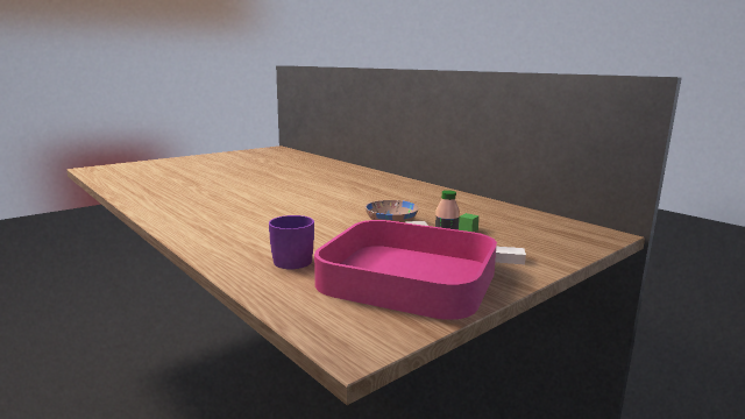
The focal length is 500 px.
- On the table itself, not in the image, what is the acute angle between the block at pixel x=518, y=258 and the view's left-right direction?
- approx. 10°
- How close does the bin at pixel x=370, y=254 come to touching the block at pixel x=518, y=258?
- approx. 1.1 centimetres
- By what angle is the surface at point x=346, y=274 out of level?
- approx. 89°
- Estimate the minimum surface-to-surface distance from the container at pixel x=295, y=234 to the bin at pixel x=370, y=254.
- approx. 4.3 centimetres
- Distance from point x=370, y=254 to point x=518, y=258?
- approx. 29.8 centimetres
